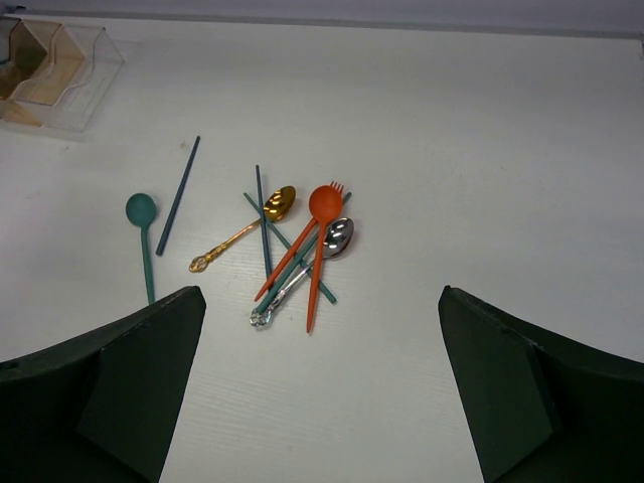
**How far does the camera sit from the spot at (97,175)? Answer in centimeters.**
Roughly 56.9cm.

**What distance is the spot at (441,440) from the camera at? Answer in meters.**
Estimated at 0.383m.

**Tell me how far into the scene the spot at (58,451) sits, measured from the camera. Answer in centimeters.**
7.1cm or so.

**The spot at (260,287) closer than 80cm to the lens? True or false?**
True

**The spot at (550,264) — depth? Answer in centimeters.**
The camera is 44.0cm from the spot at (550,264).

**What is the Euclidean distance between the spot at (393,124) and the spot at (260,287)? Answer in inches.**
Just about 11.2in.

